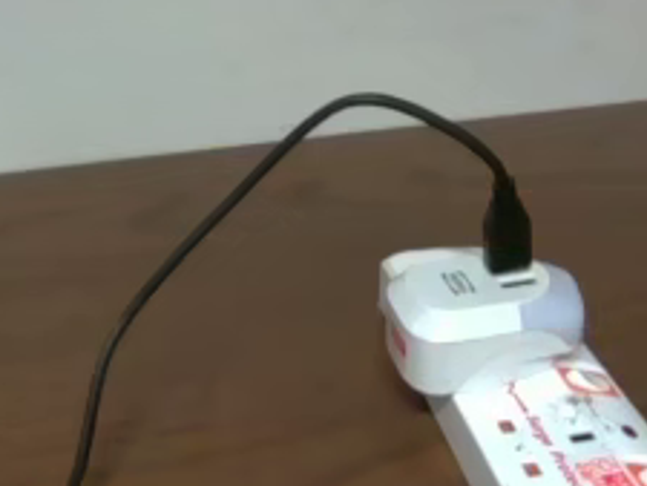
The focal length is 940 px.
dist the spot at pixel [470, 447] to the spot at pixel [107, 225] (millimetres) = 272
the spot at pixel [372, 125] distance from lens (millimetres) = 638
camera-to-spot at pixel [107, 389] distance (millimetres) = 391
camera-to-spot at pixel [317, 294] distance (millimetres) = 457
